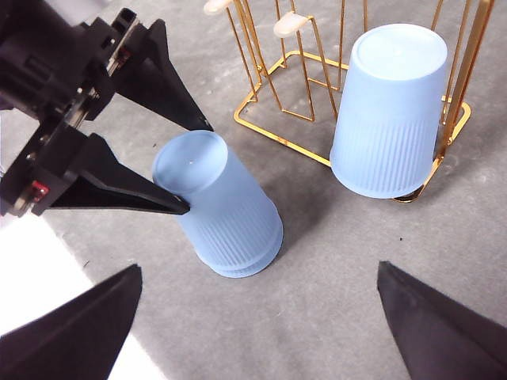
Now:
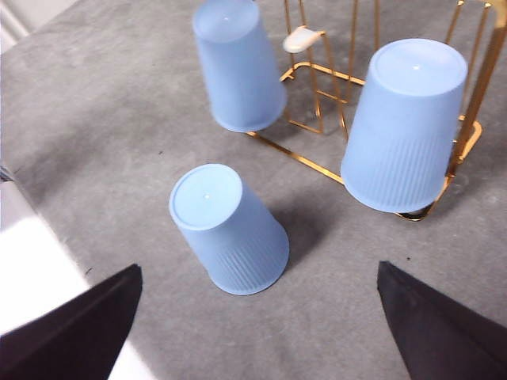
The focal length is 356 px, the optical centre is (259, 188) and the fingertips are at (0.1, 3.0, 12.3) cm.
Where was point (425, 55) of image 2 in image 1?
[407, 39]
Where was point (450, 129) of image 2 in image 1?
[433, 112]
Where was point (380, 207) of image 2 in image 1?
[370, 193]
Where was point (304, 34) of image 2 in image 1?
[293, 19]
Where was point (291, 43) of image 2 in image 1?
[280, 28]
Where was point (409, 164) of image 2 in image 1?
[396, 149]
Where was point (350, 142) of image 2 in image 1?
[337, 128]
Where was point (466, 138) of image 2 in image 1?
[454, 120]
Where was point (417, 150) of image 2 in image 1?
[402, 134]
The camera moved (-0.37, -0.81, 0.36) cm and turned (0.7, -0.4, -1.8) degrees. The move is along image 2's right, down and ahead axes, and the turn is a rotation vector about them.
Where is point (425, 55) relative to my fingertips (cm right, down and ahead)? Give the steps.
Match in image 1: (407, 39)
Lens distortion: small, but the point shifts too little to triangulate reliably
Estimated depth: about 21.8 cm
Right of the camera: about 10.0 cm
Down from the camera: about -8.1 cm
Offset = (right, down, depth) - fingertips = (10.0, -8.1, 21.8) - (0.1, 3.0, 12.3) = (9.9, -11.1, 9.5) cm
Between the fingers? no
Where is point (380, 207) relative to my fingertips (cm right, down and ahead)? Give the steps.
Match in image 1: (370, 193)
Lens distortion: small
Without the rotation = (370, 193) rotated by (-0.7, 0.4, 1.8) degrees = (372, 201)
Shift in x = 372 - 380 = -8 px, too small to triangulate
Estimated depth: about 27.6 cm
Right of the camera = (x - centre x) * depth / focal length = (380 - 259) * 27.6 / 356 = 9.4 cm
Down from the camera = (y - centre y) * depth / focal length = (207 - 188) * 27.6 / 356 = 1.5 cm
Offset = (right, down, depth) - fingertips = (9.4, 1.5, 27.6) - (0.1, 3.0, 12.3) = (9.3, -1.5, 15.3) cm
Between the fingers? no
